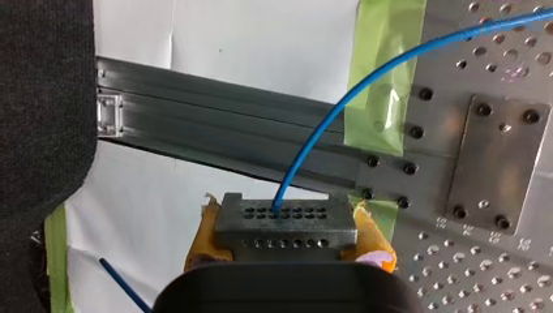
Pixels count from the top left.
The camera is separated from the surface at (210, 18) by 37.0 centimetres.
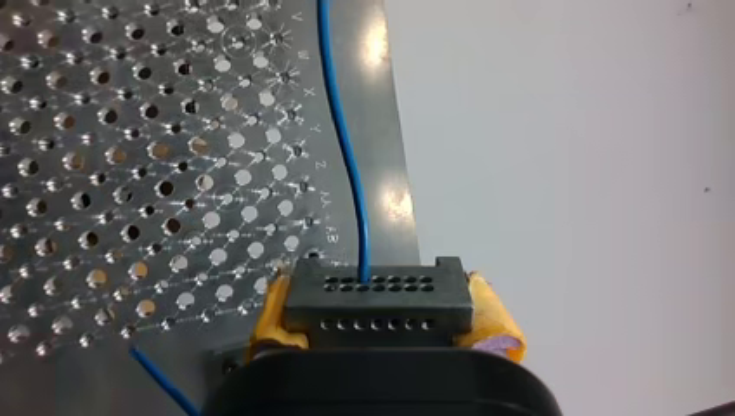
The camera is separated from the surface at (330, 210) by 29.3 centimetres.
